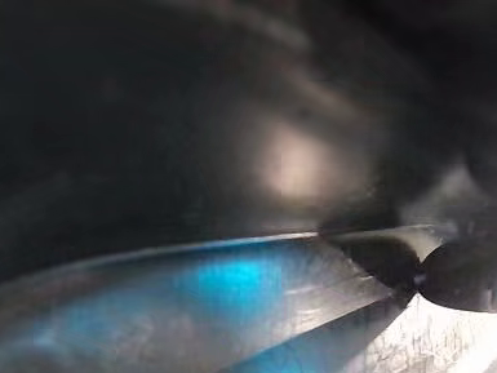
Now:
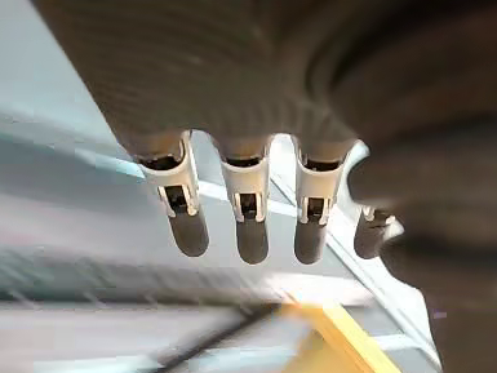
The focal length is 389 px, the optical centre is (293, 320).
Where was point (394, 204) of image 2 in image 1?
on the gripper
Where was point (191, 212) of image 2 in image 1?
moved
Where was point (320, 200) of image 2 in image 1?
moved
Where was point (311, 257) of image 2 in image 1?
moved
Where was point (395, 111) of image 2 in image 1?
on the gripper
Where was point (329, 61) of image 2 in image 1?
on the gripper
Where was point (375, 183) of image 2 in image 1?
on the gripper
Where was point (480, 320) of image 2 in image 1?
on the gripper
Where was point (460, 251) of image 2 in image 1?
on the gripper
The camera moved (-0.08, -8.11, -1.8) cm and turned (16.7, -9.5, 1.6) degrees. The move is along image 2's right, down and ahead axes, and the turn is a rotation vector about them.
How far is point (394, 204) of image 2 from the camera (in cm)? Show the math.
In image 1: it moves with the camera, so can't triangulate
Depth by eye ≈ 6.8 cm
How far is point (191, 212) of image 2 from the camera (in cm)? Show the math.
In image 1: it moved, so can't triangulate
Depth by eye ≈ 16.3 cm
